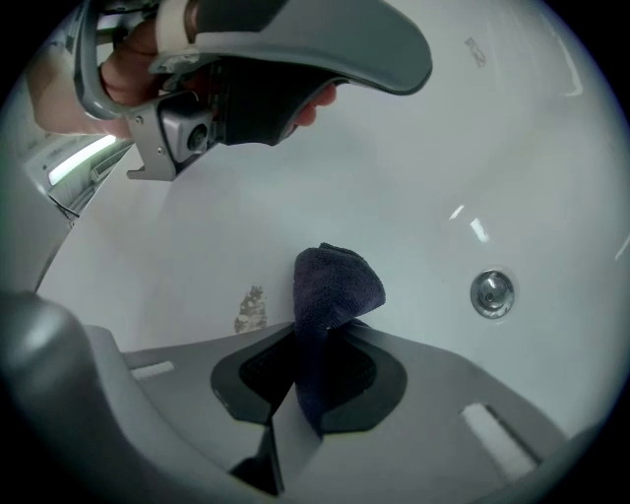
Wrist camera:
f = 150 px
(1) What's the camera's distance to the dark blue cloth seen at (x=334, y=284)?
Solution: About 93 millimetres from the camera.
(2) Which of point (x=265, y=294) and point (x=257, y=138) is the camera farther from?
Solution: Point (x=265, y=294).
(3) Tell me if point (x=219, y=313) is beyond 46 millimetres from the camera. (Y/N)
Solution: Y
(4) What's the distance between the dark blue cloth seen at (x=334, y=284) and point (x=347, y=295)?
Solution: My estimate is 11 millimetres.
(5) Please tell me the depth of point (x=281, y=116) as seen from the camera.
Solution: Roughly 65 millimetres from the viewpoint.
